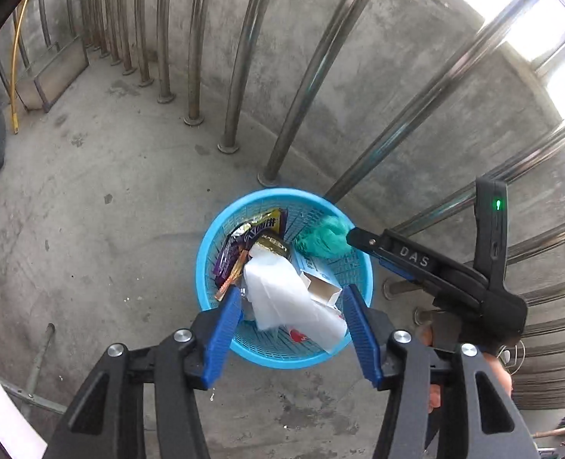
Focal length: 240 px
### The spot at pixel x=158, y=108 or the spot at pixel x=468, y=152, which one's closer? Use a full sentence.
Of the spot at pixel x=468, y=152 and the spot at pixel x=158, y=108, the shallower in depth is the spot at pixel x=468, y=152.

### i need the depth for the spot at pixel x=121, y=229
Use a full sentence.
The spot at pixel x=121, y=229 lies at roughly 472 millimeters from the camera.

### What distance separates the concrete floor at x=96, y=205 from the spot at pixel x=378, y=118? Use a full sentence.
The 3D distance between the concrete floor at x=96, y=205 and the spot at pixel x=378, y=118 comes to 697 millimeters.

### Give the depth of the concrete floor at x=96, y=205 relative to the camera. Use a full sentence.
The z-distance from the camera to the concrete floor at x=96, y=205 is 466 millimeters.

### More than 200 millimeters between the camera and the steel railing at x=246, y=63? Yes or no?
Yes.

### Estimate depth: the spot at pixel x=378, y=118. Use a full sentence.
The spot at pixel x=378, y=118 is at a depth of 423 millimeters.

